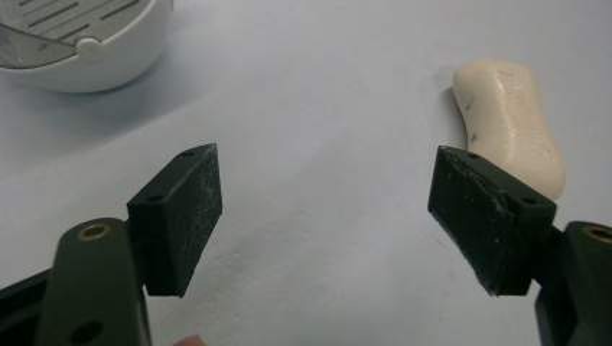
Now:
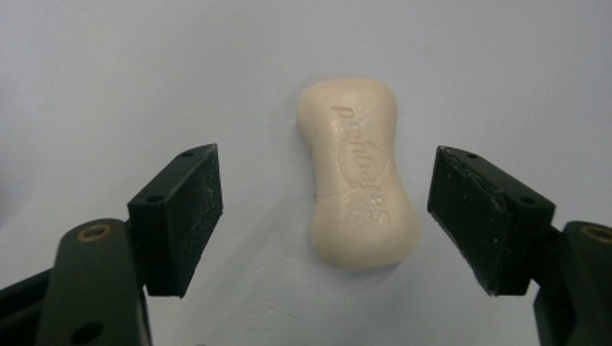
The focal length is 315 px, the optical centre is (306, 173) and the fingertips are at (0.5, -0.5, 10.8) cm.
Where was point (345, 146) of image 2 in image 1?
[511, 97]
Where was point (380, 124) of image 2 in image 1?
[534, 92]
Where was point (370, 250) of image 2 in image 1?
[535, 177]
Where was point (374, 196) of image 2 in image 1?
[537, 137]
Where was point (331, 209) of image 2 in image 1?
[499, 140]
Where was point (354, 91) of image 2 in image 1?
[513, 65]
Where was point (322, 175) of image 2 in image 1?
[486, 117]
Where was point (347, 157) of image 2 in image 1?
[513, 105]
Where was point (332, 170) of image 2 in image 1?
[500, 112]
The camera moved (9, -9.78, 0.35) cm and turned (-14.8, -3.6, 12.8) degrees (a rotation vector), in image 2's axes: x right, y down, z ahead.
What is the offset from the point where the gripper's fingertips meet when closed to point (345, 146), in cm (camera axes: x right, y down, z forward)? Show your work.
In image 1: (511, 97)
Lens distortion: small
Without the rotation = (511, 97) rotated by (14.8, 3.6, -12.8) degrees = (534, -59)
Shift in y = -59 − 146 = -205 px
Pixels from centre = -59 − 173 = -232 px
Depth = (focal length × move down − pixels from centre × move ahead) / shift = (315 × (-9.78) − (-232) × 0.35) / (-205) = (-3080.7 − (-81.2)) / (-205) = -2999.5 / (-205) = 14.6 cm
Right of the camera = (x − centre x) × depth / focal length = (345 − 306) × 14.6 / 315 = 1.8 cm
Down from the camera = (y − centre y) × depth / focal length = (146 − 173) × 14.6 / 315 = -1.3 cm
Offset = (right, down, depth) − fingertips = (1.8, -1.3, 14.6) − (0.5, -0.5, 10.8) = (1.3, -0.8, 3.8) cm
Between the fingers? no
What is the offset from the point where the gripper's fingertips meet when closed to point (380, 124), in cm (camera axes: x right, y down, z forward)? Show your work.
In image 1: (534, 92)
Lens distortion: small
Without the rotation = (534, 92) rotated by (14.8, 3.6, -12.8) degrees = (562, -74)
Shift in y = -74 − 124 = -198 px
Pixels from centre = -74 − 173 = -247 px
Depth = (focal length × move down − pixels from centre × move ahead) / shift = (315 × (-9.78) − (-247) × 0.35) / (-198) = (-3080.7 − (-86.45)) / (-198) = -2994.25 / (-198) = 15.1 cm
Right of the camera = (x − centre x) × depth / focal length = (380 − 306) × 15.1 / 315 = 3.5 cm
Down from the camera = (y − centre y) × depth / focal length = (124 − 173) × 15.1 / 315 = -2.3 cm
Offset = (right, down, depth) − fingertips = (3.5, -2.3, 15.1) − (0.5, -0.5, 10.8) = (3.0, -1.8, 4.3) cm
Between the fingers? no
